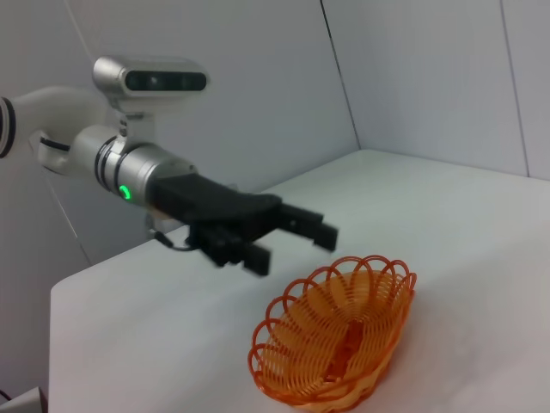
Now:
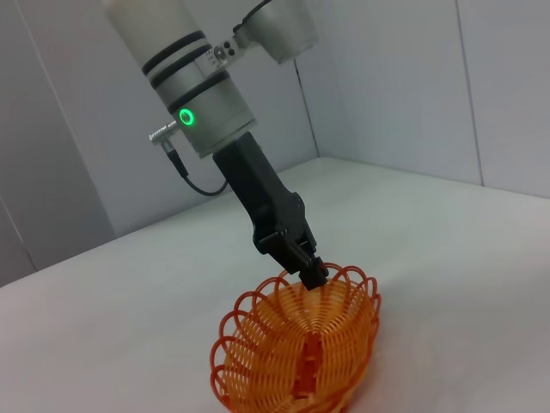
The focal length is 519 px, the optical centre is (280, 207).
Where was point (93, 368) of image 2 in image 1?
[151, 356]
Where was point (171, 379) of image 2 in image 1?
[224, 366]
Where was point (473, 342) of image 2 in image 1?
[518, 332]
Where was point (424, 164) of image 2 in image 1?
[467, 155]
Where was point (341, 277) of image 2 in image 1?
[389, 270]
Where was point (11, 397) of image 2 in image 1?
[76, 383]
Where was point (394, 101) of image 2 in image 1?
[435, 93]
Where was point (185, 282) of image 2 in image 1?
[232, 275]
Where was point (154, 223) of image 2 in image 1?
hidden
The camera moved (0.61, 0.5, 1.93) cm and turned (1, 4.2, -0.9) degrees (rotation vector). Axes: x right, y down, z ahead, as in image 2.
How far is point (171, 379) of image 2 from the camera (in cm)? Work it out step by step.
Match in image 1: (224, 366)
Lens distortion: small
Corrected for the turn = (224, 366) rotated by (-1, -4.2, 0.9) degrees = (182, 377)
Parallax in x = 182 − 171 = 11 px
Pixels from centre = 182 − 280 = -98 px
Depth = (focal length × move right − pixels from centre × move ahead) / parallax = (519 × 0.61 − (-98) × 1.93) / 11 = (316.59 − (-189.14)) / 11 = 505.73 / 11 = 46.0 cm
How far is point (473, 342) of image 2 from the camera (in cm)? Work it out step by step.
Match in image 1: (518, 332)
Lens distortion: small
Corrected for the turn = (518, 332) rotated by (-1, -4.2, 0.9) degrees = (472, 341)
Parallax in x = 472 − 473 = -1 px, too small to triangulate
Estimated depth ≈ 39.5 cm
